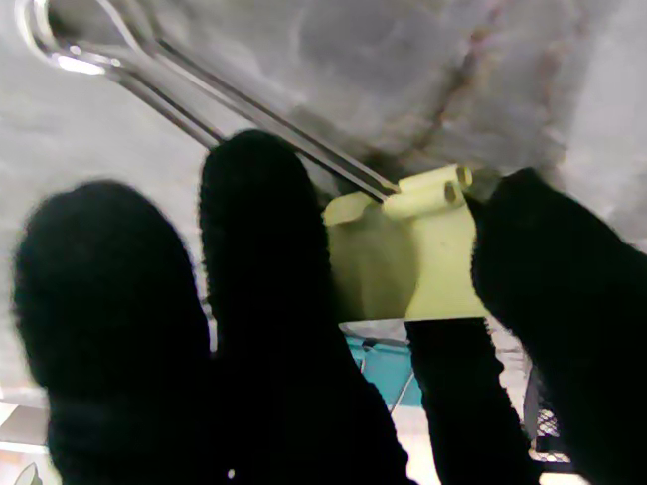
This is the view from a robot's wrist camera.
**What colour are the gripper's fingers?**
The gripper's fingers are black.

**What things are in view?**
Black gripper fingers, a binder clip with wire handles, a grey surface, a teal object, and a black mesh object.

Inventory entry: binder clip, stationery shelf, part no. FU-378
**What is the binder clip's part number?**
FU-378

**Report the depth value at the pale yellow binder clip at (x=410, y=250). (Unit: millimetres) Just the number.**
112

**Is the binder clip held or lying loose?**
It is being held between the gripper's fingers.

